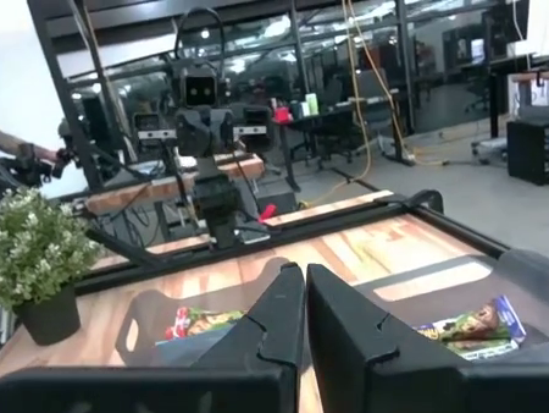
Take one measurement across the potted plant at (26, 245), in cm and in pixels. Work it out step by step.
Actual span ≈ 14.7 cm
Opposite edges: (1, 305), (46, 201)
Span in pixels = √((46 - 1)² + (305 - 201)²) = 113 px
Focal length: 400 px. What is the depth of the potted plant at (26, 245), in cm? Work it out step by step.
Distance from the camera = focal length × actual span / span in pixels = 400 × 14.7 / 113 = 52.0 cm
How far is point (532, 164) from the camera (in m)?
3.254
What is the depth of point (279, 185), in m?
4.877
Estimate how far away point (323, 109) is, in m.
4.601
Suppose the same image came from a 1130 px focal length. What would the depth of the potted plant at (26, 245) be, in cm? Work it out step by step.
Distance from the camera = focal length × actual span / span in pixels = 1130 × 14.7 / 113 = 147.0 cm
